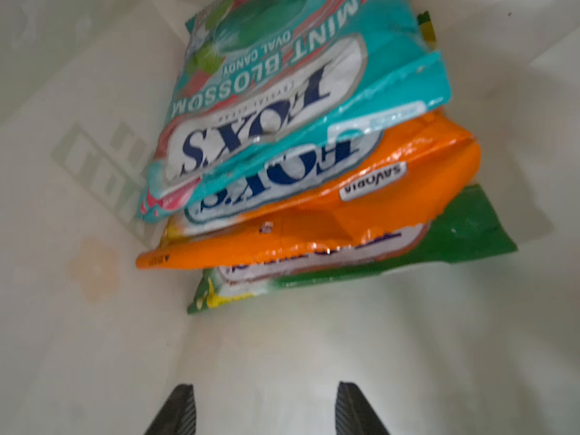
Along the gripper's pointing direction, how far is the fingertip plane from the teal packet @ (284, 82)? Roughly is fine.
96 mm

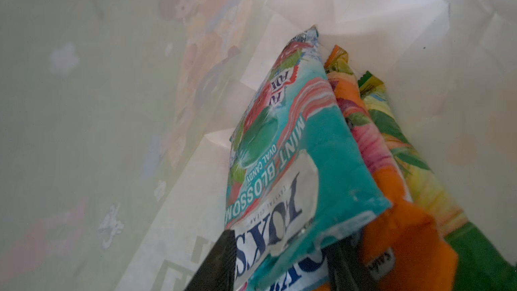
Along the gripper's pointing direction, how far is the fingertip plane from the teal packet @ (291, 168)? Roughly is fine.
17 mm

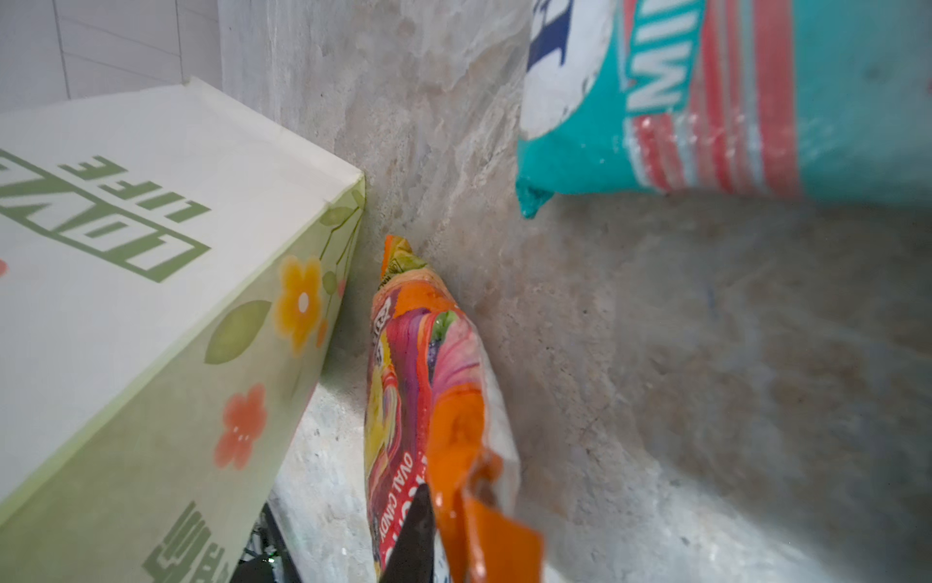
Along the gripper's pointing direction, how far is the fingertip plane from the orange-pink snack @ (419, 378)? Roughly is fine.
28 mm

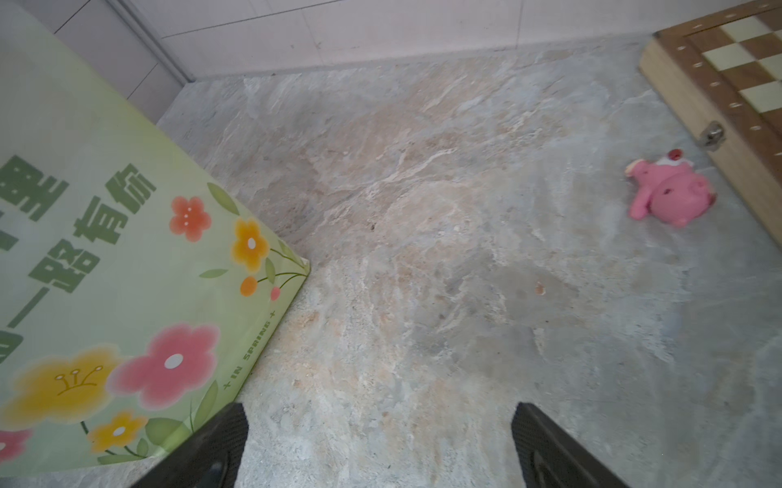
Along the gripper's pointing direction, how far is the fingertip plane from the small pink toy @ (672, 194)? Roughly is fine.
146 mm

